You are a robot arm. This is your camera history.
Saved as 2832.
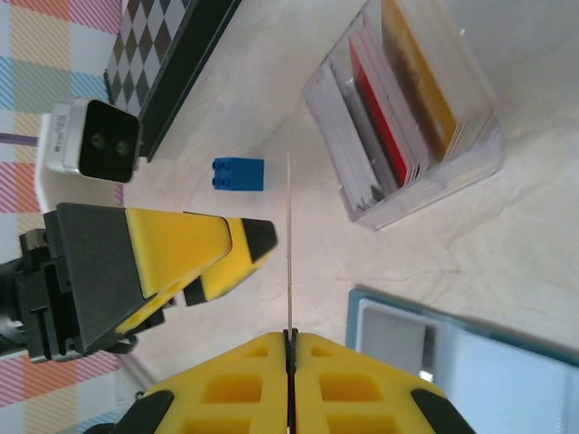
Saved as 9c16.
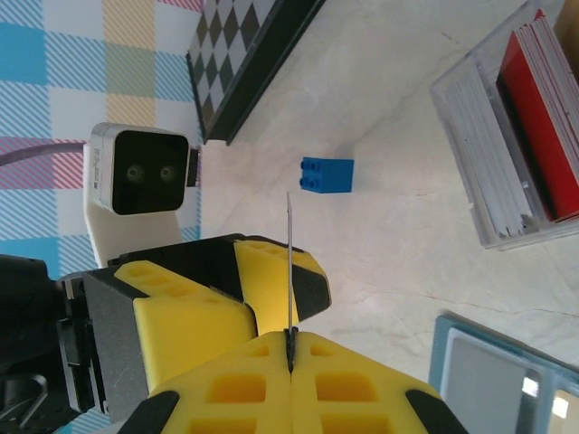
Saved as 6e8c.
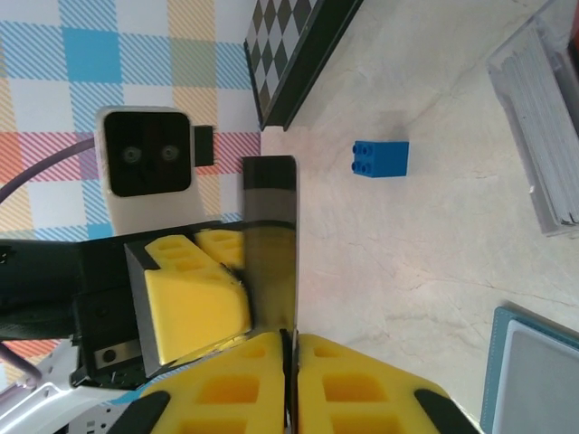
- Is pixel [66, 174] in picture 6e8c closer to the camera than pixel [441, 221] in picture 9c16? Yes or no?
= No.
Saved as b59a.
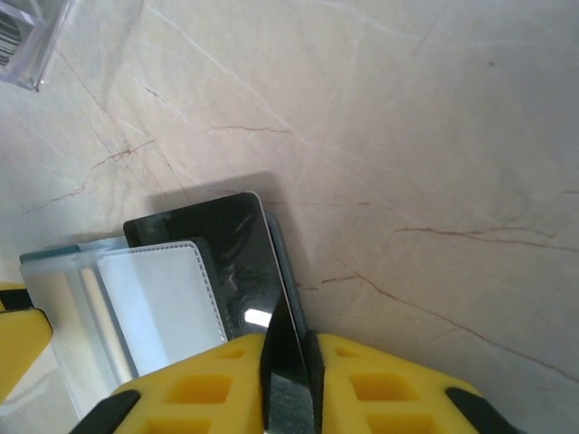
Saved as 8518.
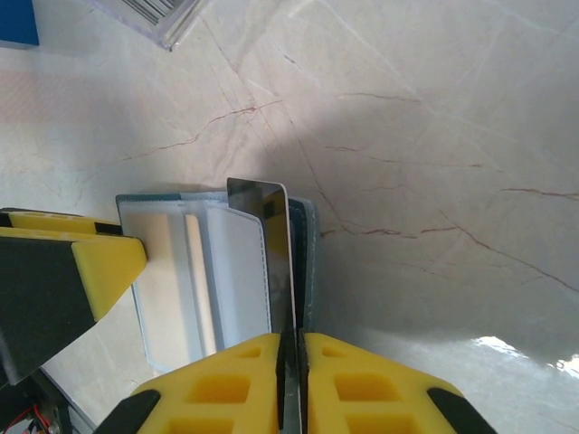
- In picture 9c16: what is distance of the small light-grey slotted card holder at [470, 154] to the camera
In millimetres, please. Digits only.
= 187
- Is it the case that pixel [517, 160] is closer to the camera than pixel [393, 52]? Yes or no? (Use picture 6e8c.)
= Yes.
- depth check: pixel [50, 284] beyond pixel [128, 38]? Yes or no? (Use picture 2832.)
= No.
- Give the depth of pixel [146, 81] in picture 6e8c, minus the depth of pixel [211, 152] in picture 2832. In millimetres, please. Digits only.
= 234
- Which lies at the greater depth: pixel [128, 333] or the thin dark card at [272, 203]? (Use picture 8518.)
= pixel [128, 333]
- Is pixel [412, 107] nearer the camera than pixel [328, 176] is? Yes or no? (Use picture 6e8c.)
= Yes.
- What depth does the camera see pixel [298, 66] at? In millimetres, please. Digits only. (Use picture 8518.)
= 118
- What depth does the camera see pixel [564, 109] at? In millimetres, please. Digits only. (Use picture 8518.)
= 79
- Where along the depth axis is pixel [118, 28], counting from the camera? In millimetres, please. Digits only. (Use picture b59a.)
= 101
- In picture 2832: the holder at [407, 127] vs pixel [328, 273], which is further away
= pixel [328, 273]
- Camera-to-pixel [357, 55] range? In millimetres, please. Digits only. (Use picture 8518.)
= 105
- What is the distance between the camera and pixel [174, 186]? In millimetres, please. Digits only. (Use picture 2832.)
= 515
